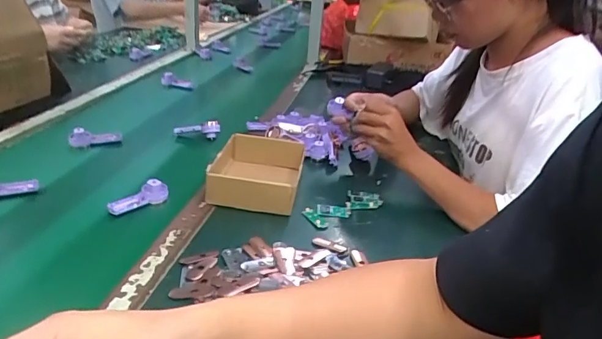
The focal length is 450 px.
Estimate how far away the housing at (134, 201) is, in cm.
68.3
